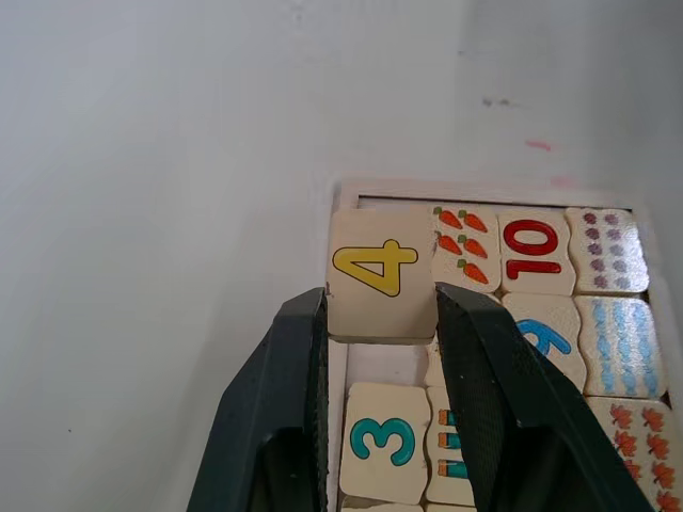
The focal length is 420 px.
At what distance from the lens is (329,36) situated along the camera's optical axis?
214mm

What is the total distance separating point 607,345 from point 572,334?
12mm

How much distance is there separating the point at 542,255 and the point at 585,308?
0.081 feet

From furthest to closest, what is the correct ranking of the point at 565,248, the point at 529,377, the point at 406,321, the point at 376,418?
the point at 565,248 → the point at 376,418 → the point at 406,321 → the point at 529,377

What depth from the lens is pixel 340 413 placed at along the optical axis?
145 mm

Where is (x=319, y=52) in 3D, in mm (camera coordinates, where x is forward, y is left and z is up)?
(210, 11, 102)

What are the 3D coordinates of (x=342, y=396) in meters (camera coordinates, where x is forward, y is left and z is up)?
(0.148, 0.000, -0.050)

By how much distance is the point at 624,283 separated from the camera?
0.158m

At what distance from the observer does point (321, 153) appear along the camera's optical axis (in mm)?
188

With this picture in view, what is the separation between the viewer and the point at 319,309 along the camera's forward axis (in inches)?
3.44

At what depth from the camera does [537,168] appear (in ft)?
0.600

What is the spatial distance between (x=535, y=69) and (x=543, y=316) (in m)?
0.124

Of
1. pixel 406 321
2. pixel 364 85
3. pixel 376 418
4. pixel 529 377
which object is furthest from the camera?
pixel 364 85

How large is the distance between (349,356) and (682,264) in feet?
0.452

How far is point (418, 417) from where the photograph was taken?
0.142m

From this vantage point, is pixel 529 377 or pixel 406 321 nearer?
pixel 529 377

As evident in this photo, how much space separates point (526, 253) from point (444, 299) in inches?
3.46

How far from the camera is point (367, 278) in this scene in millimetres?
100

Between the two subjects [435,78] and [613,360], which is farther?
[435,78]

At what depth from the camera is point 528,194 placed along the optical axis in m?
0.177

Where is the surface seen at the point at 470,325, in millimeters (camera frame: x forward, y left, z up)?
(78, -24, -13)

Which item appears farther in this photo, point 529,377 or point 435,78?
point 435,78

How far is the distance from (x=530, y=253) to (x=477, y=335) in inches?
4.10
